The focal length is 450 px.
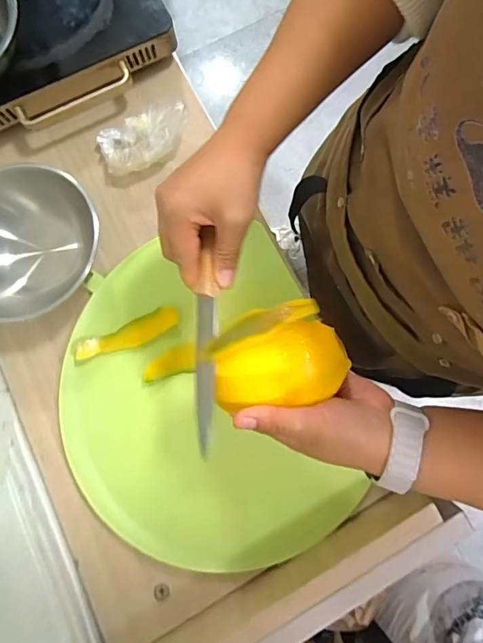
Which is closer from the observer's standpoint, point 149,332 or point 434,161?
point 434,161

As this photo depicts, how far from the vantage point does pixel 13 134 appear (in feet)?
1.71

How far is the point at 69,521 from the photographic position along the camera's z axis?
1.688 feet

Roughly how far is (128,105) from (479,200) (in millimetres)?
480

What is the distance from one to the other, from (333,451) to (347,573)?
0.16 m

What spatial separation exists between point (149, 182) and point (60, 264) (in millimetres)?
142

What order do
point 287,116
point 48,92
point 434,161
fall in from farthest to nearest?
point 48,92, point 287,116, point 434,161

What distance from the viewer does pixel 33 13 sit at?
48.1 cm

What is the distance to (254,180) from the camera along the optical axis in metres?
0.32

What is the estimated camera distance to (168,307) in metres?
0.50

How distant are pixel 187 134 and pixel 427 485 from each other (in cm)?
42.1

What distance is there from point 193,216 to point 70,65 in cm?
30.2

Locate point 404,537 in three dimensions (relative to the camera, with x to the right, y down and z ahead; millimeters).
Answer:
(147, 177, 452)

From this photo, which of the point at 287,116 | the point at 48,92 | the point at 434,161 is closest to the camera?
the point at 434,161

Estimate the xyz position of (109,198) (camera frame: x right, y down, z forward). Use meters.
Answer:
(-0.158, -0.158, 0.521)

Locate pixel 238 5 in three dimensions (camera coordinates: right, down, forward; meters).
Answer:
(-0.016, -1.118, 1.350)

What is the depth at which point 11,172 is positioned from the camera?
1.478ft

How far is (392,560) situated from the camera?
18.01 inches

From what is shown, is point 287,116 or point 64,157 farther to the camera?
point 64,157

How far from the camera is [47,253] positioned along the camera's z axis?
1.713ft

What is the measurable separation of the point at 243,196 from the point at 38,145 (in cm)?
34.6

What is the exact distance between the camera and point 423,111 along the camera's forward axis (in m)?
0.21

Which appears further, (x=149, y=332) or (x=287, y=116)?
(x=149, y=332)
